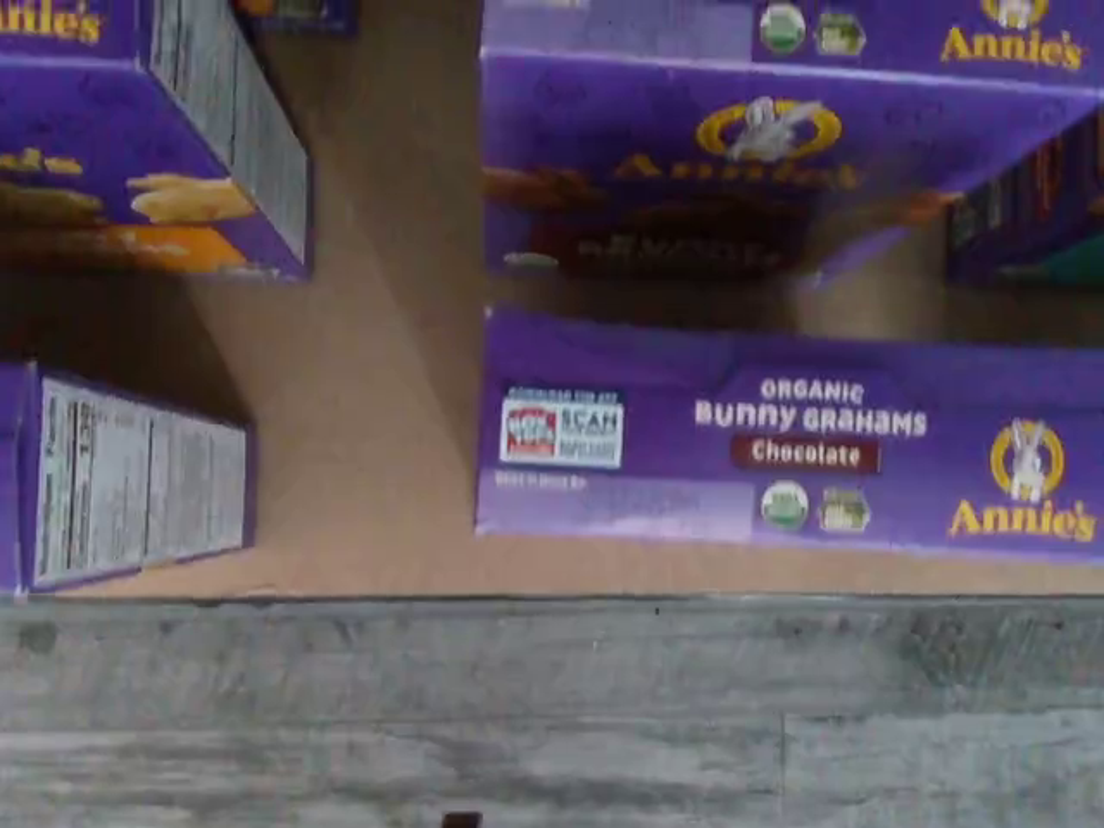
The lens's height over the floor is 48 cm.
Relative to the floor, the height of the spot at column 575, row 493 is 27 cm.
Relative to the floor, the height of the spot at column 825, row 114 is 25 cm.
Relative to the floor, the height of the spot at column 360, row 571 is 7 cm.
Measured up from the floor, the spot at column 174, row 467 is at 18 cm.
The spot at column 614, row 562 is 7 cm above the floor.
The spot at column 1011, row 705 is 0 cm above the floor.
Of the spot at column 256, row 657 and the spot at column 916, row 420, the spot at column 916, row 420 is higher.
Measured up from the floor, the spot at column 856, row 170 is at 22 cm.
